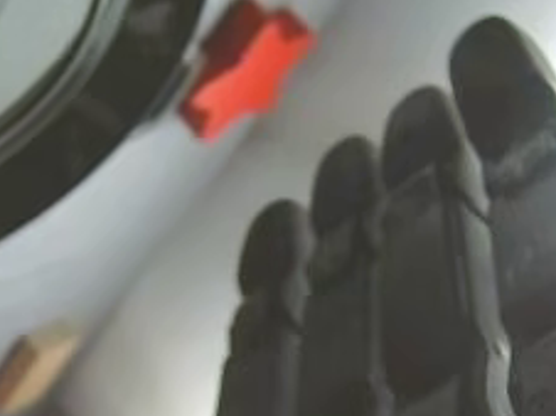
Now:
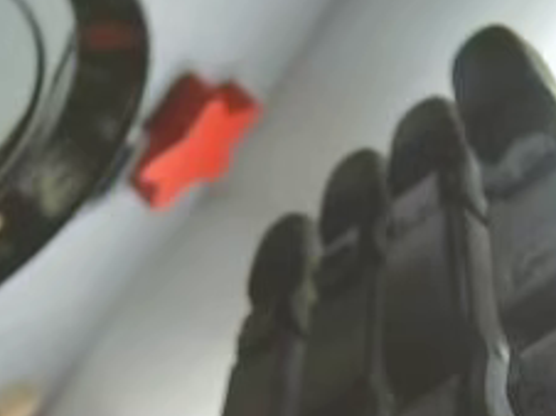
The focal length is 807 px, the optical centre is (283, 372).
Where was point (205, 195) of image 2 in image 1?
[252, 131]
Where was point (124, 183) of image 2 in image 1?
[175, 109]
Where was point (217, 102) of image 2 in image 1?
[272, 27]
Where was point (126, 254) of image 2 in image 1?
[171, 190]
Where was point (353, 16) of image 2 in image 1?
out of view
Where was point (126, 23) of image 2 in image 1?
out of view
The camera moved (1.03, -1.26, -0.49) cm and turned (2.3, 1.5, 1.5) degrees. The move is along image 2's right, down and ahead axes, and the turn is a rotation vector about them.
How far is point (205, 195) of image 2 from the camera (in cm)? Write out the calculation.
Match in image 1: (252, 131)
Lens distortion: small
Without the rotation = (252, 131) rotated by (-2.3, -1.5, -1.5) degrees = (225, 167)
Shift in y = 167 - 195 = -28 px
Pixels from centre = 167 - 372 = -205 px
Depth = (focal length × move down - pixels from centre × move ahead) / shift = (807 × (-1.26) - (-205) × (-0.49)) / (-28) = (-1016.82 - 100.45) / (-28) = -1117.27 / (-28) = 39.9 cm
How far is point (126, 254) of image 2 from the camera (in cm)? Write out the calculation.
Match in image 1: (171, 190)
Lens distortion: small
Without the rotation = (171, 190) rotated by (-2.3, -1.5, -1.5) degrees = (146, 226)
Shift in y = 226 - 254 = -28 px
Pixels from centre = 226 - 372 = -146 px
Depth = (focal length × move down - pixels from centre × move ahead) / shift = (807 × (-1.26) - (-146) × (-0.49)) / (-28) = (-1016.82 - 71.54) / (-28) = -1088.36 / (-28) = 38.9 cm
